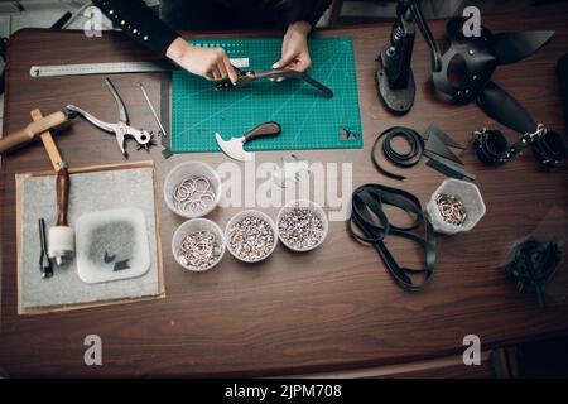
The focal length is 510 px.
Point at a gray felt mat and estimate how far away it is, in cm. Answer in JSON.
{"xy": [80, 205], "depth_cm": 111.7}
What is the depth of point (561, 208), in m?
1.19
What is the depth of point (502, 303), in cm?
112.5
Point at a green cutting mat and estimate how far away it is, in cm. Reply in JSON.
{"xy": [272, 101], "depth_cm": 122.0}
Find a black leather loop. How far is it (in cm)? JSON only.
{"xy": [386, 229], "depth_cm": 112.0}
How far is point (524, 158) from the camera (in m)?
1.22
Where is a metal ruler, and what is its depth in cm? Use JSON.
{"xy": [112, 68], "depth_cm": 120.6}
